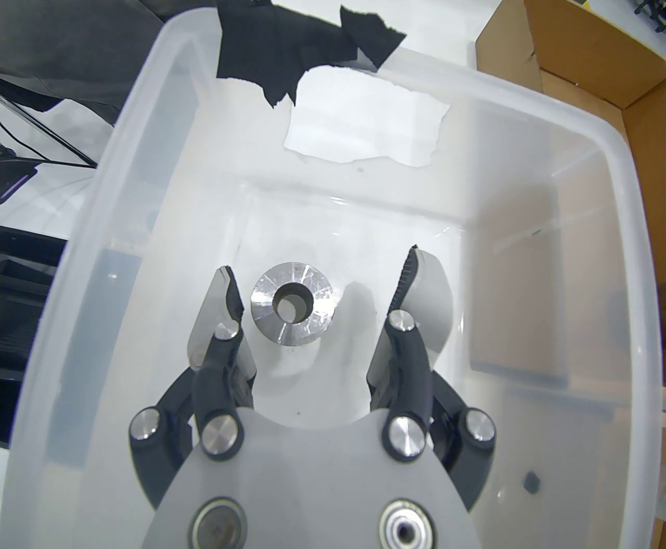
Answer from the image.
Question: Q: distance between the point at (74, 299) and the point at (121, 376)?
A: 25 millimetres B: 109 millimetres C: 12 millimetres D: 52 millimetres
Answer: B

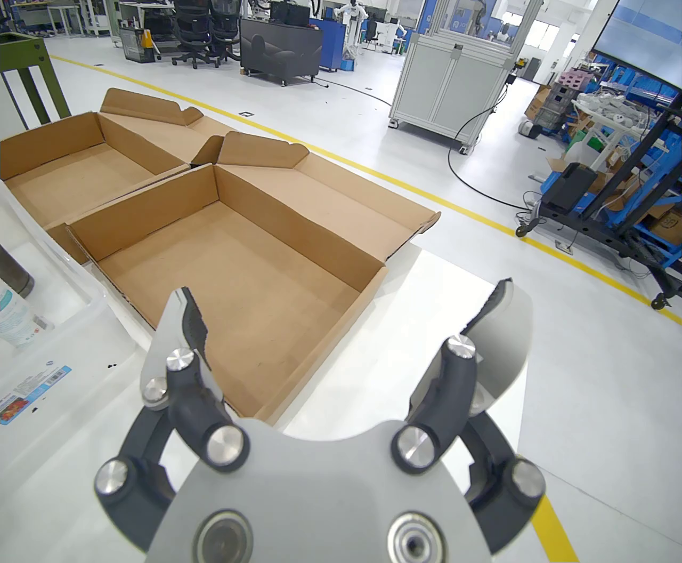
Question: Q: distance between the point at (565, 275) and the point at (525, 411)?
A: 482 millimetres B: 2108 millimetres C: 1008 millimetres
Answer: C

